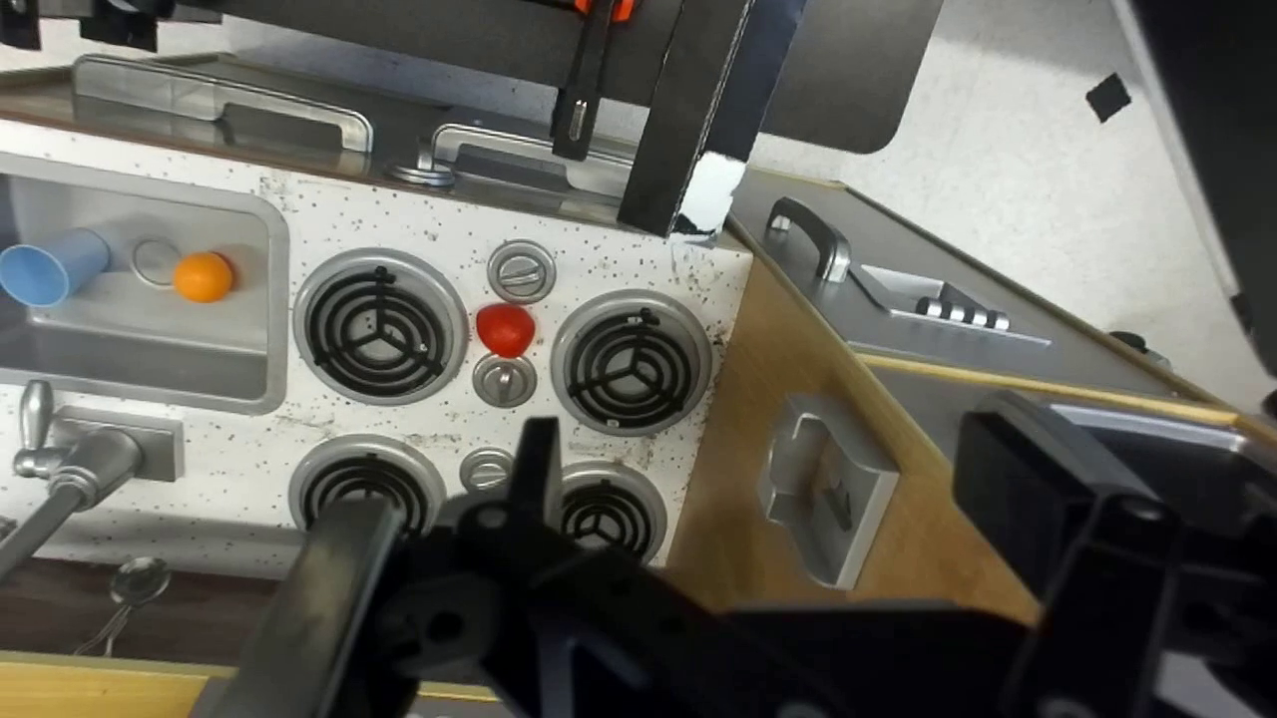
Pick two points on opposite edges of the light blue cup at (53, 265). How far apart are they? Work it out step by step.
Actual size ≈ 4.6 cm
Edge pixels: (46, 239), (63, 300)
Apparent size = √((63 − 46)² + (300 − 239)²) = 63 px
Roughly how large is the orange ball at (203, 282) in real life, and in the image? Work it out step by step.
Actual size ≈ 4.0 cm
Edge pixels: (203, 252), (203, 302)
Apparent size = 302 − 252 = 50 px
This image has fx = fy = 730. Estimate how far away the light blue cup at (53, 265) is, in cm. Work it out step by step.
Distance = focal length × actual size / apparent size = 730 × 4.6 / 63 = 53.3 cm
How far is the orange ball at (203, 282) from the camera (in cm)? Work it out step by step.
Distance = focal length × actual size / apparent size = 730 × 4.0 / 50 = 58.4 cm
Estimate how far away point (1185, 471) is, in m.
0.372
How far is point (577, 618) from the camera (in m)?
0.086
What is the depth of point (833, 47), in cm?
41.9
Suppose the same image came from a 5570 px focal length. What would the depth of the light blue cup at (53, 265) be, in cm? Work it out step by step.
Distance = focal length × actual size / apparent size = 5570 × 4.6 / 63 = 406.7 cm
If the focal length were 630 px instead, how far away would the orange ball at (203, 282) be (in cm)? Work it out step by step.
Distance = focal length × actual size / apparent size = 630 × 4.0 / 50 = 50.4 cm
